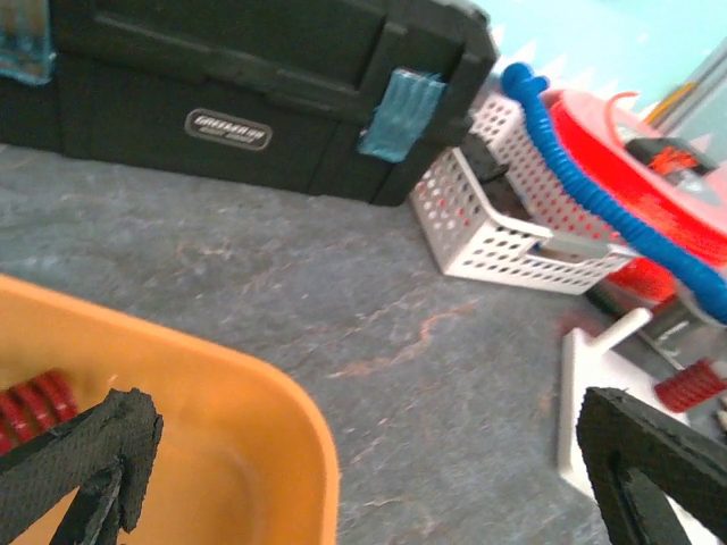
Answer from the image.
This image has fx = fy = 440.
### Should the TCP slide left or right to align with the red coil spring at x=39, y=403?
Left.

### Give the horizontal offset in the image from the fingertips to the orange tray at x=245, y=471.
Left 6.5 centimetres.

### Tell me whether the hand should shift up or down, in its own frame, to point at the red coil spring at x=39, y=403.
Down.

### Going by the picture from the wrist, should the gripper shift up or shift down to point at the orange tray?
Down.

